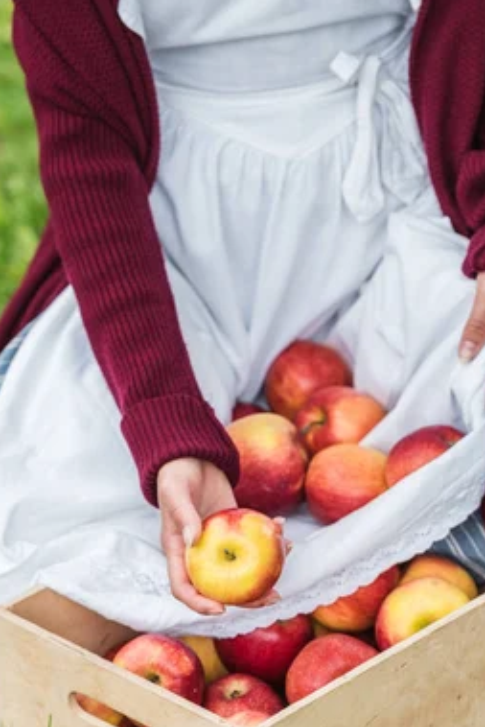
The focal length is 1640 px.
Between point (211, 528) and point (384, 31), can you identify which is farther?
point (384, 31)

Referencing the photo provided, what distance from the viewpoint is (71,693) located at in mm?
1905

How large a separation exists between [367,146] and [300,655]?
2.36 ft

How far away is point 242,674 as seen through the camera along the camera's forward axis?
203 cm

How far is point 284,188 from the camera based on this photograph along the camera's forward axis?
7.48ft

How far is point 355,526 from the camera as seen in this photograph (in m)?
1.99

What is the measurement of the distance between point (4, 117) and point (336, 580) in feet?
7.84

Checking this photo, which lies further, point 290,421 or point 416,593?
point 290,421

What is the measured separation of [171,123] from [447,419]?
56cm

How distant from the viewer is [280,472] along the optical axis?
2190mm

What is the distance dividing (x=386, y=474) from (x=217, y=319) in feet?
1.18

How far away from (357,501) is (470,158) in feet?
1.59

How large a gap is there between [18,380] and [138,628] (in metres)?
0.41

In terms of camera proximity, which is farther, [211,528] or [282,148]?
[282,148]

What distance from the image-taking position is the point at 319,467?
2.19 m

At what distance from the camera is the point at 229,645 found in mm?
2054

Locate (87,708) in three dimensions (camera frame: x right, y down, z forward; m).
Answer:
(-0.19, 0.41, 1.94)

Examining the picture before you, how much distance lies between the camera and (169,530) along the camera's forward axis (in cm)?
191

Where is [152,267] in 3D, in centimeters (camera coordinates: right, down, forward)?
(-12, -12, 211)

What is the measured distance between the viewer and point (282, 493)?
2.20 m

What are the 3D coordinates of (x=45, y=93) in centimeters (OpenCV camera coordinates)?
(-26, -35, 216)
